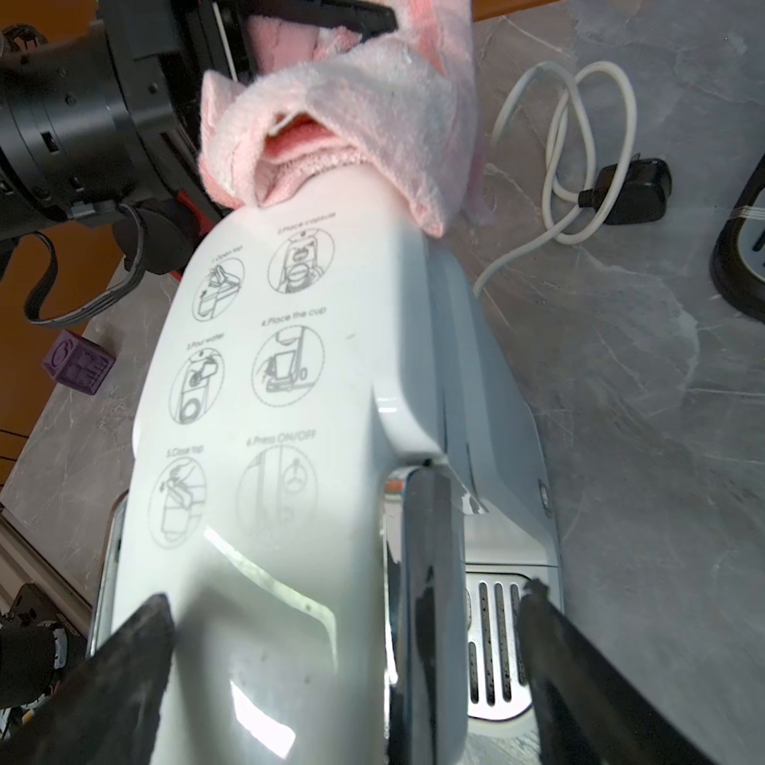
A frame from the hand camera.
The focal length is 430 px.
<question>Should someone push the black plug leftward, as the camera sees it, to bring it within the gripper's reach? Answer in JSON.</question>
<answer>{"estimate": "yes"}</answer>
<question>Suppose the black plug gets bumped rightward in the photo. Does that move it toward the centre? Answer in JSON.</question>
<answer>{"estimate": "no"}</answer>
